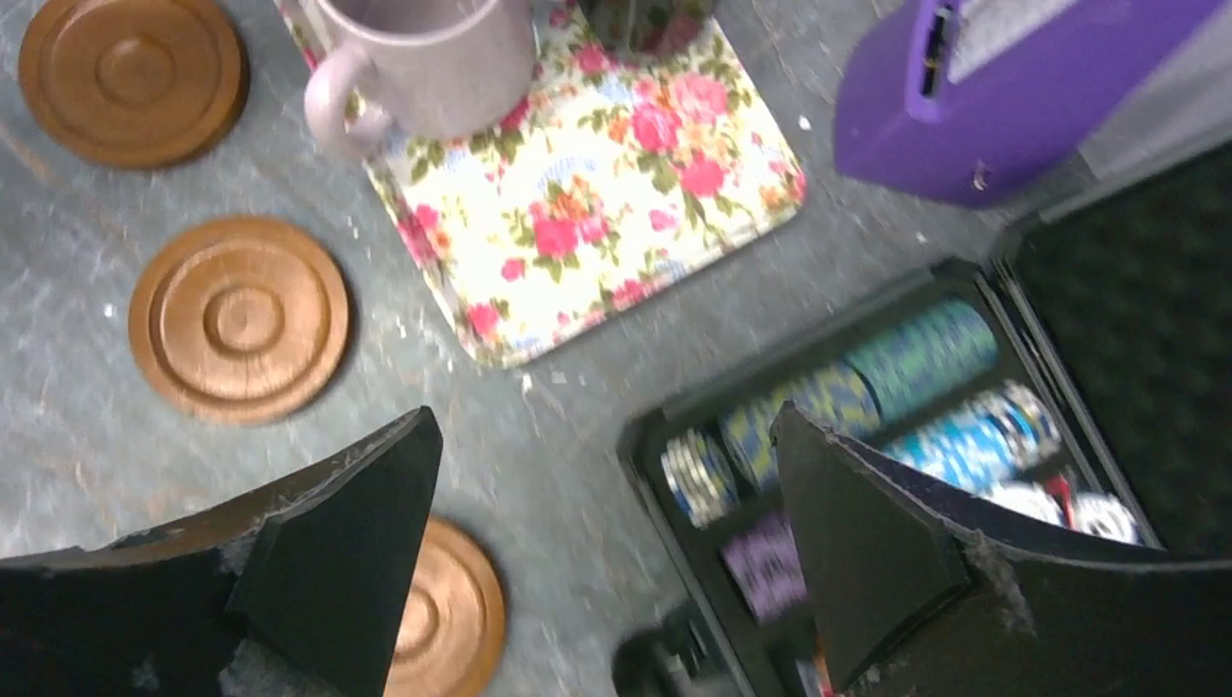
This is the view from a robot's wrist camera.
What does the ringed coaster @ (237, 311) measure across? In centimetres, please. 10.9 centimetres
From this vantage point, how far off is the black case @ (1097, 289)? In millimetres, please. 311 millimetres
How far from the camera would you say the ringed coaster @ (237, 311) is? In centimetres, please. 32.8 centimetres
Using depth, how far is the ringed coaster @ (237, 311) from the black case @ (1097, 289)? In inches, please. 17.3 inches
